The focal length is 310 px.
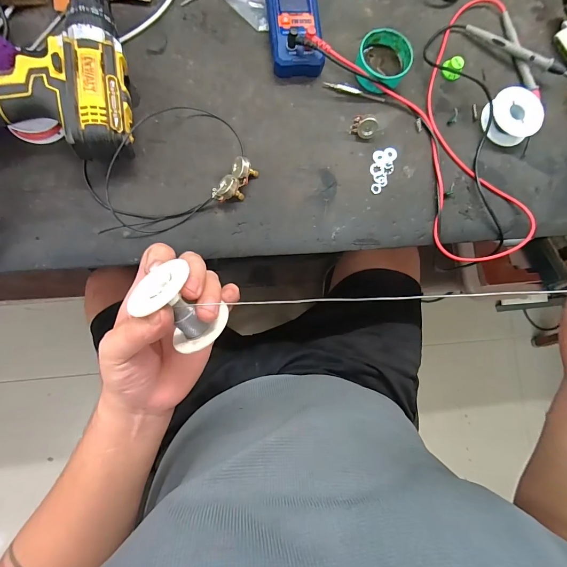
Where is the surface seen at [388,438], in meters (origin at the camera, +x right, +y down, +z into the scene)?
(0.117, 0.173, 0.349)

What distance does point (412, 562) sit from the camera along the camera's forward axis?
0.673ft

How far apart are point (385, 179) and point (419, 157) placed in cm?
5.4

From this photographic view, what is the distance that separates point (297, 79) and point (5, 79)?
0.286 metres

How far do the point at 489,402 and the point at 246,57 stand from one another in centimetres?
122.7

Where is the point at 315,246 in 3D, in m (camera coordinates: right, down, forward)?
(0.036, -0.042, 0.350)

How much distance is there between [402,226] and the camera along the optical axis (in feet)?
1.190

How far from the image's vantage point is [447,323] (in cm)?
117.7

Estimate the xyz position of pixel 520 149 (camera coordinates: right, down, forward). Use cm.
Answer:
(29.3, -16.6, 38.6)

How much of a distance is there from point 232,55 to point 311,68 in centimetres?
9.4

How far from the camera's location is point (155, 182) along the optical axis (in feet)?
1.106

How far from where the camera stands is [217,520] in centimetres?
24.2

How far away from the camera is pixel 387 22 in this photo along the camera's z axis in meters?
0.388

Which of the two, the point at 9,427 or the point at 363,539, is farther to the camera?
the point at 9,427

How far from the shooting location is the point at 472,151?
1.238 feet

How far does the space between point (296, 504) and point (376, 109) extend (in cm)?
42.0

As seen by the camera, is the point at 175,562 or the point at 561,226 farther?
the point at 561,226

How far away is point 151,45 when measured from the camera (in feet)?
1.162

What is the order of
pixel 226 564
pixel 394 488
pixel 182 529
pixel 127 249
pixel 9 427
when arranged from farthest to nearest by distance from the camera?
pixel 9 427 → pixel 127 249 → pixel 394 488 → pixel 182 529 → pixel 226 564

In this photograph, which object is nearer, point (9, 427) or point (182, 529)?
point (182, 529)

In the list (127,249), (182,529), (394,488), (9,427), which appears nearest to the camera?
(182,529)

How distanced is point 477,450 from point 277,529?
1179 millimetres

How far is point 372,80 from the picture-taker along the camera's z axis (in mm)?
355
